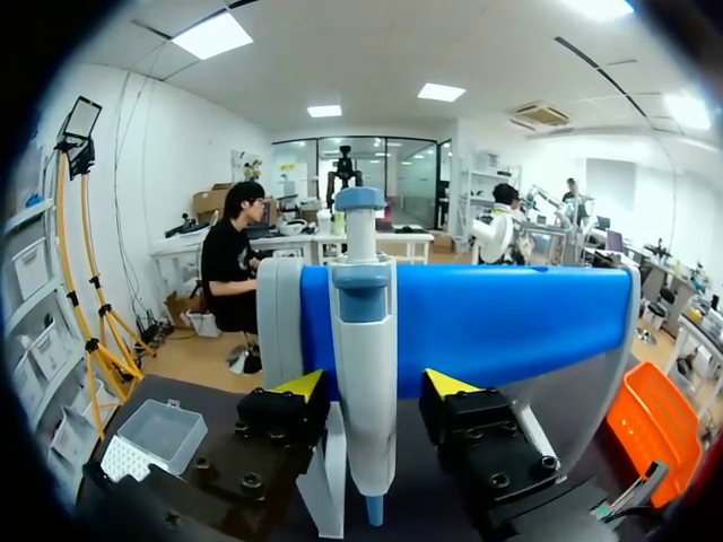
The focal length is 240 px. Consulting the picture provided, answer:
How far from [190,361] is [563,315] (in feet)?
6.65

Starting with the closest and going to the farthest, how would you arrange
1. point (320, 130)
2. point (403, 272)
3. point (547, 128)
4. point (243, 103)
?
point (403, 272) < point (243, 103) < point (547, 128) < point (320, 130)

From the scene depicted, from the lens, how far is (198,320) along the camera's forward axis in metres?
1.58

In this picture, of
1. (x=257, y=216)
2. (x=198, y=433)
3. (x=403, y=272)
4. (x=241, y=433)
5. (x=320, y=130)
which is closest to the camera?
(x=241, y=433)

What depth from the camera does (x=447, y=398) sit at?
7.9 centimetres

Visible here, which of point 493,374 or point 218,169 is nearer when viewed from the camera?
point 493,374

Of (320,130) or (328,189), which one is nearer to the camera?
(328,189)

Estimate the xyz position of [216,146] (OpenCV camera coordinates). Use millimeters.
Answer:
(-2312, -2022, 2555)

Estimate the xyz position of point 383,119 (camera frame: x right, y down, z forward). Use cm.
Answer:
(23.0, -352.4, 429.1)

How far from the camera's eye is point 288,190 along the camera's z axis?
14.865 feet

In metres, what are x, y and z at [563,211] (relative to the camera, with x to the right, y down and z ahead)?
(2.005, -0.750, 1.858)

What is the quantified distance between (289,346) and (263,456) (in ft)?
0.17

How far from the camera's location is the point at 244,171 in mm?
3598

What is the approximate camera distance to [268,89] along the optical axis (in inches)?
91.19

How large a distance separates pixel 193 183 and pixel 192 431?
3.21 m

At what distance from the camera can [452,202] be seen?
4.44 metres

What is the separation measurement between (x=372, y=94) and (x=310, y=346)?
4.10 metres

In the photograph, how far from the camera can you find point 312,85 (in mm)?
2443

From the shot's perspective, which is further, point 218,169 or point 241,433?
point 218,169

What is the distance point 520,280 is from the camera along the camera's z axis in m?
0.11

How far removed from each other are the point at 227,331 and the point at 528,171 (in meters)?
5.53

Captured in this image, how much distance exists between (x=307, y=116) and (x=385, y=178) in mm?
2329

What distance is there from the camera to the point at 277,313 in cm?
10.0
